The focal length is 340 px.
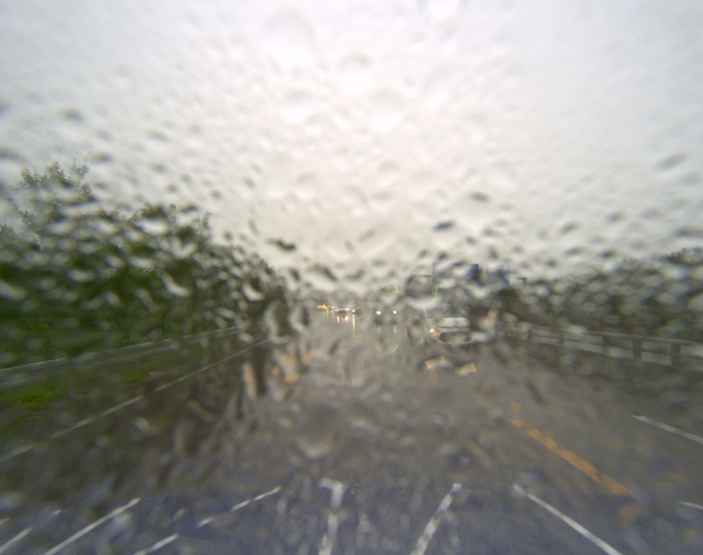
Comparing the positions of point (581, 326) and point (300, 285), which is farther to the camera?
point (300, 285)

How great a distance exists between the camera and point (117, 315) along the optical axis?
13.4 metres

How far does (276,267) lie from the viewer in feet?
134

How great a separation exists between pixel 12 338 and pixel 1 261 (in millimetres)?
3023

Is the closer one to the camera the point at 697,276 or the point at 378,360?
the point at 378,360

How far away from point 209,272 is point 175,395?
17.2m

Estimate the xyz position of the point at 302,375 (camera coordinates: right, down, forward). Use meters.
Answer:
(-1.23, 2.46, 8.28)

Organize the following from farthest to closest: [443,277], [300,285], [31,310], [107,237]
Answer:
[300,285]
[443,277]
[107,237]
[31,310]

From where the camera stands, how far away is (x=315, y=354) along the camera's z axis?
1182cm

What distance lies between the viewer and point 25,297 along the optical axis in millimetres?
10285

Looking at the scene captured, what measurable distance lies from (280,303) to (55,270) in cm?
3886

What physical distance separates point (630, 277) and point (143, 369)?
58.8m

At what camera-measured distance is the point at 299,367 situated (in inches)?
366

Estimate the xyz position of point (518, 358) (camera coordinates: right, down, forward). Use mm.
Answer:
(5029, 2482, 10278)

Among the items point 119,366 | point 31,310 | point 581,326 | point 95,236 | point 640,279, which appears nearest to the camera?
point 119,366

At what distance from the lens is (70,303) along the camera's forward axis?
11071 mm

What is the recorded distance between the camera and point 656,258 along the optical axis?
4722 centimetres

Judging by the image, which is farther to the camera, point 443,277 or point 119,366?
point 443,277

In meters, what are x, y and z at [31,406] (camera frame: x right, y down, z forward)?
(-5.57, 2.24, 5.58)

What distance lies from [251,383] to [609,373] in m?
7.54

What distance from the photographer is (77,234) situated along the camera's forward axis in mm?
11237

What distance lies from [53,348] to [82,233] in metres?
4.75

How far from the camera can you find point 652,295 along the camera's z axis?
42883mm
